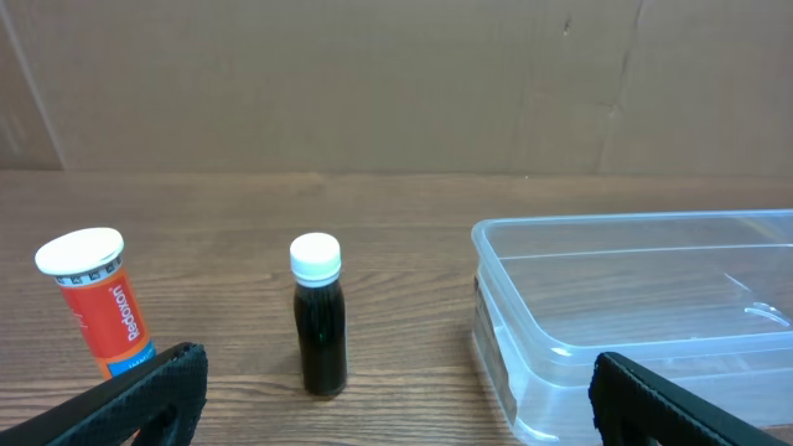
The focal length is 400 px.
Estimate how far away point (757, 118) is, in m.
0.628
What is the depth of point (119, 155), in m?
0.581
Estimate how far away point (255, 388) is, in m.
0.281
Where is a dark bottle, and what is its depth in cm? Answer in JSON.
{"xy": [315, 252], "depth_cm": 23.5}
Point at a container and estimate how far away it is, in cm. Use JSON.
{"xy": [657, 286], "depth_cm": 36.0}
